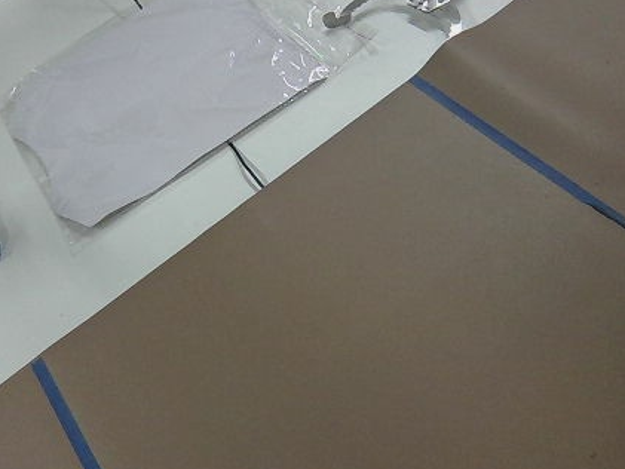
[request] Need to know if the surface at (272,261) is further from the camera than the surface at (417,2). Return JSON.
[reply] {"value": false}
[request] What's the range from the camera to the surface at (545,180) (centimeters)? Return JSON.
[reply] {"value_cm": 53.9}
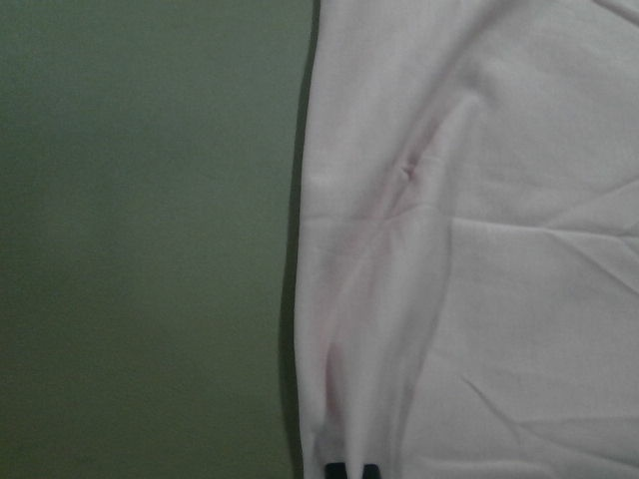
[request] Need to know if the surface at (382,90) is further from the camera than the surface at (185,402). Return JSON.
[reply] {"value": true}
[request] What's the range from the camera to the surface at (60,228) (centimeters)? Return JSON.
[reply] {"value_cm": 17.2}
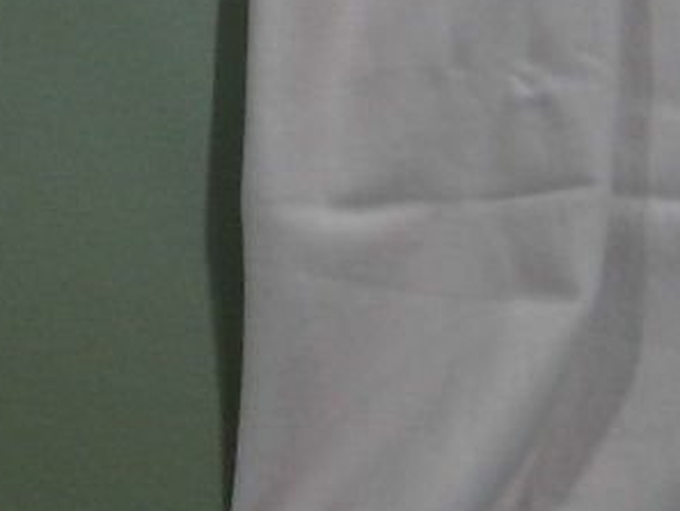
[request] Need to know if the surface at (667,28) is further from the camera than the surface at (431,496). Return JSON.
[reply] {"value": true}
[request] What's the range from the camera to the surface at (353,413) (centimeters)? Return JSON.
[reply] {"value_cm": 17.4}
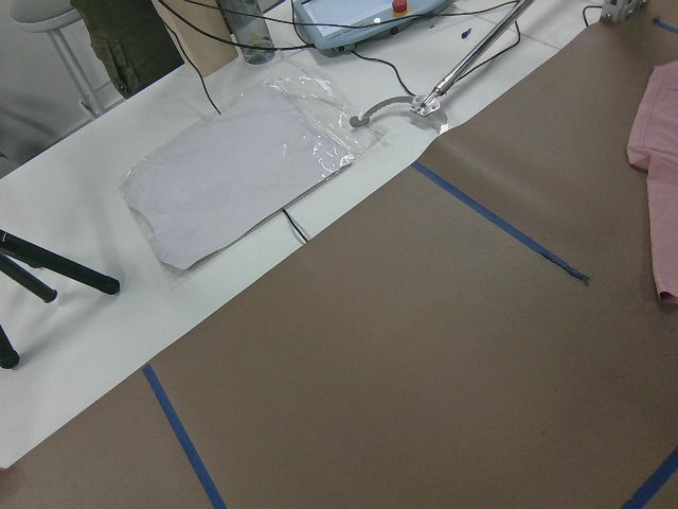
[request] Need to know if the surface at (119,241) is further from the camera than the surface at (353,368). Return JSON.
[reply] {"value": true}
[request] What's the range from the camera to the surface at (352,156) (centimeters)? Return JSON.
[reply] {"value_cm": 81.1}
